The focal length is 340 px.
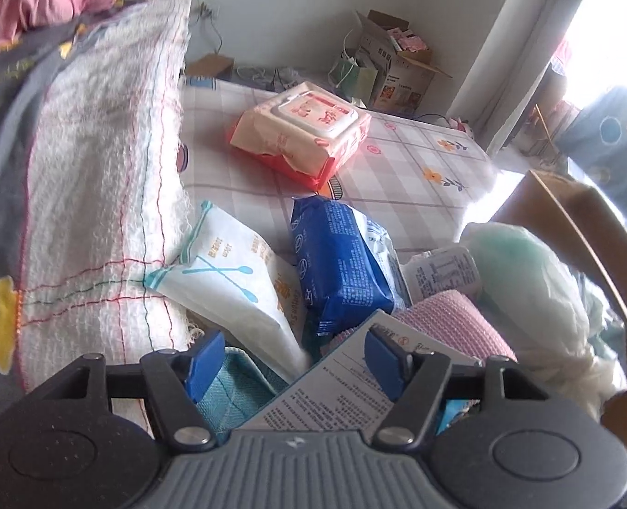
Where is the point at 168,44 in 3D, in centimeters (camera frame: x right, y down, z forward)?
(-22.3, -33.2, 43.4)

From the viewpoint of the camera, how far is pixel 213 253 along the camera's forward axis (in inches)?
7.61

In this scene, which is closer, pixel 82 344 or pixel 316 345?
pixel 82 344

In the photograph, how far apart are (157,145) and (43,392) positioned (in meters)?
0.23

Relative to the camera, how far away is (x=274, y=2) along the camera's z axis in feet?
4.53

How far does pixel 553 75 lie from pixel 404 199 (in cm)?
193.7

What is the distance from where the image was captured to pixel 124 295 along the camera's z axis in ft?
0.52

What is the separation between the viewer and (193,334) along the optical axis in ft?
0.61

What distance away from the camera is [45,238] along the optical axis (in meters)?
0.18

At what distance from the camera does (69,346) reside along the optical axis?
13.5 centimetres

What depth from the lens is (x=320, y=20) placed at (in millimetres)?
1527

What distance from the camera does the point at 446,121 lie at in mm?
1497

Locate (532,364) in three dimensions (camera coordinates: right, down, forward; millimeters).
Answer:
(165, 81, 210)

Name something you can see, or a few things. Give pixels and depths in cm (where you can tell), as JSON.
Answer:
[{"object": "blue packet", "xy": [338, 254], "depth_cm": 23.3}, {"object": "cardboard box", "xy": [587, 227], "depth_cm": 47.7}, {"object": "tied plastic bag", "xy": [532, 282], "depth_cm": 22.3}, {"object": "light blue box", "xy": [328, 398]}, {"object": "red wipes pack", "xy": [301, 134], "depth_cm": 33.3}, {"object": "checked mat", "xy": [407, 171], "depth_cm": 45.5}]

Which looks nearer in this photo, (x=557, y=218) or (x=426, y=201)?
(x=557, y=218)

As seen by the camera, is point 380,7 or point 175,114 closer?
point 175,114

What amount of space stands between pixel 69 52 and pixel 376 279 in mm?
558

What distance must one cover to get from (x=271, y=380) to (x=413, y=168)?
0.38 meters
